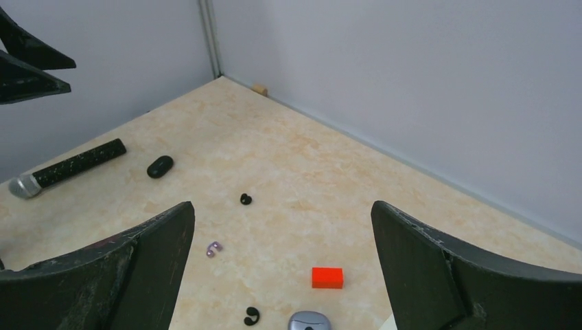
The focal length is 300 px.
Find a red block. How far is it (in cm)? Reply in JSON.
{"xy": [326, 276], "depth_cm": 47.9}
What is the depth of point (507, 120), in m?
0.531
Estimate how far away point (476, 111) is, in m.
0.559
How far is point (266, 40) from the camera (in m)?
0.831
